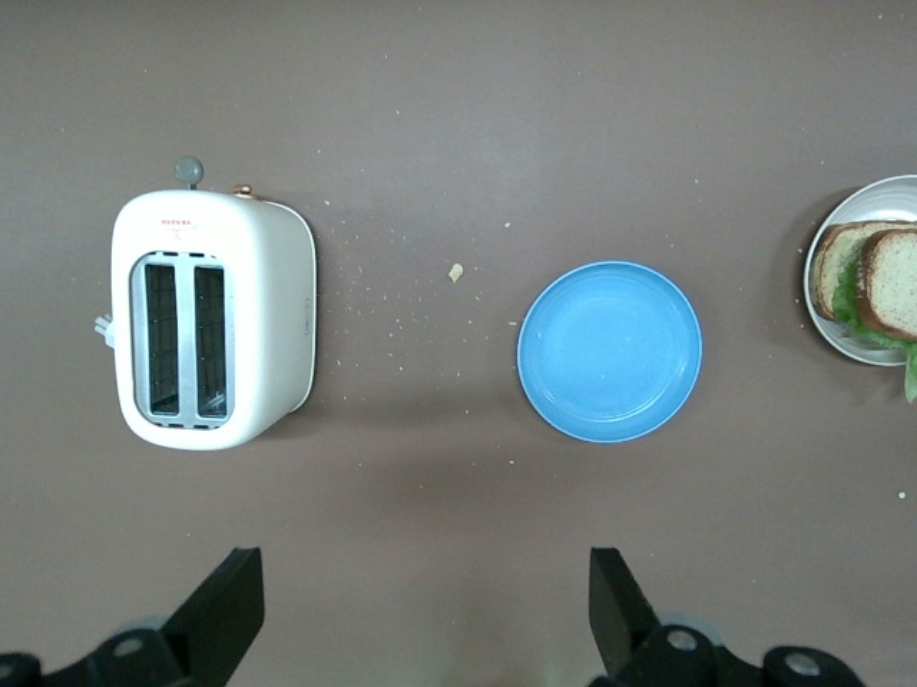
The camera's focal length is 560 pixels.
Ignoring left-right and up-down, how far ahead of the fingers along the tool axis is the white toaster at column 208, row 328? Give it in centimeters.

roughly 32.3 centimeters

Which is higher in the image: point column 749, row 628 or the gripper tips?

the gripper tips

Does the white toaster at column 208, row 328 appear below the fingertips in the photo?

no

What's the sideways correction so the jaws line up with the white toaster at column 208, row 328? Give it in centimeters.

left by 21.2 centimeters

